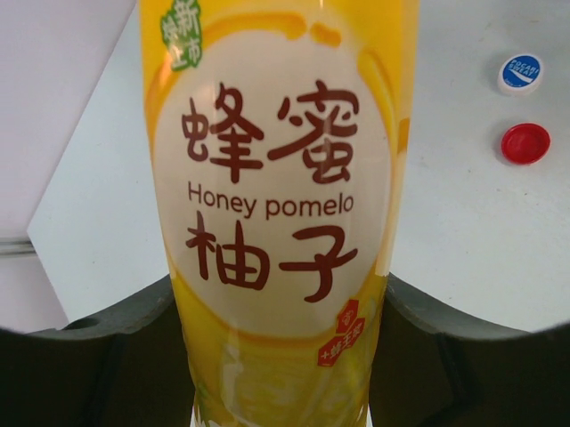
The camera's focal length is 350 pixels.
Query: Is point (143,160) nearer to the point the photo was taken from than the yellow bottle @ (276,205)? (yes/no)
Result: No
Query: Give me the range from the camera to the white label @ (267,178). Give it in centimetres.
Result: Approximately 6.4 cm
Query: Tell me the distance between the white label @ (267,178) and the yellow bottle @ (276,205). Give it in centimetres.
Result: Approximately 0.5 cm
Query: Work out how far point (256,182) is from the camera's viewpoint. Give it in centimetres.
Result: Approximately 6.4 cm
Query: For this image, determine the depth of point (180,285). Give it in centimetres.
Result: Approximately 8.1 cm
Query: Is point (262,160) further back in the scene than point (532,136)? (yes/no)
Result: No
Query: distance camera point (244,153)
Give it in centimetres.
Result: Approximately 6.3 cm
